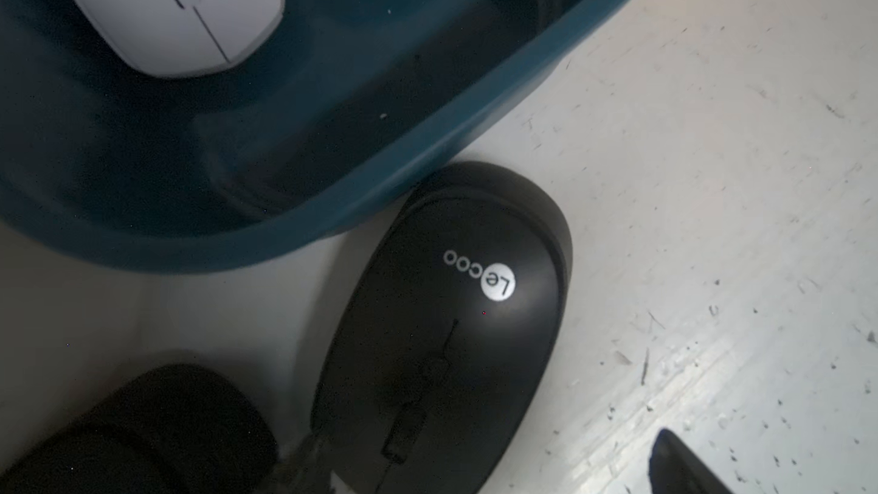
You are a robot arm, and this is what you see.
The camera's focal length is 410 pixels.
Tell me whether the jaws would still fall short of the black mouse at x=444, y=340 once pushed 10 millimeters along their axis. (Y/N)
Y

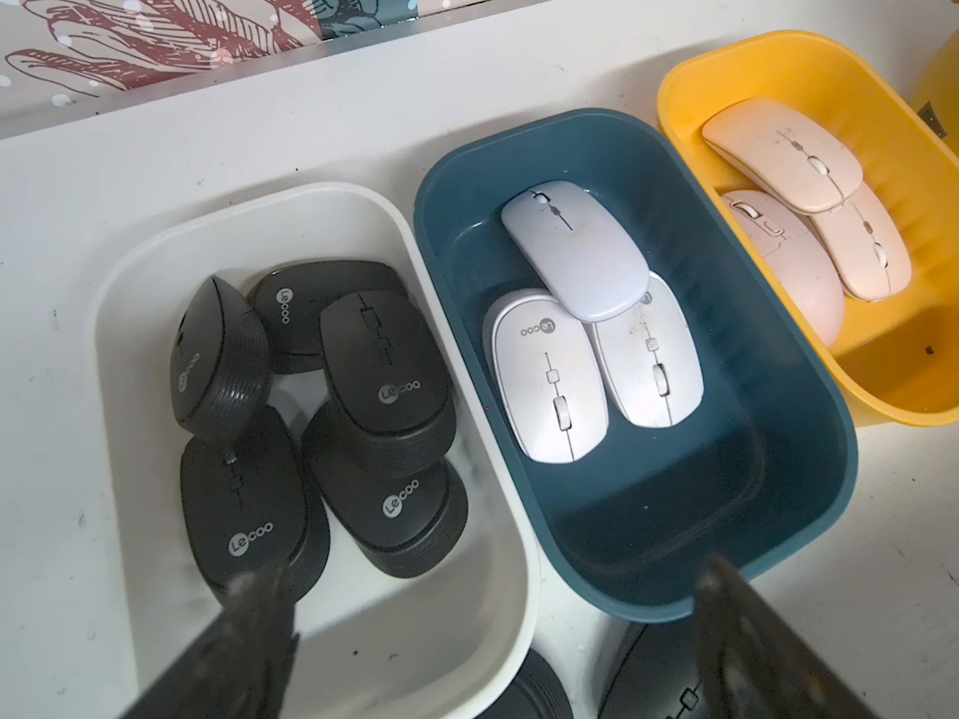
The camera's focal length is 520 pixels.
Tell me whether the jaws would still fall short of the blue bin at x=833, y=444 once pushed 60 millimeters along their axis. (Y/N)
Y

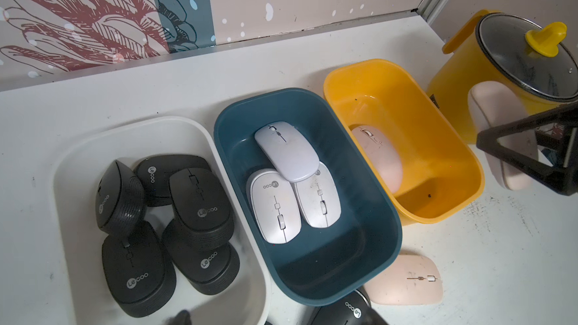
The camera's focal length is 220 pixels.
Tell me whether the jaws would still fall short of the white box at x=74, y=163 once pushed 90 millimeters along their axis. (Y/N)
Y

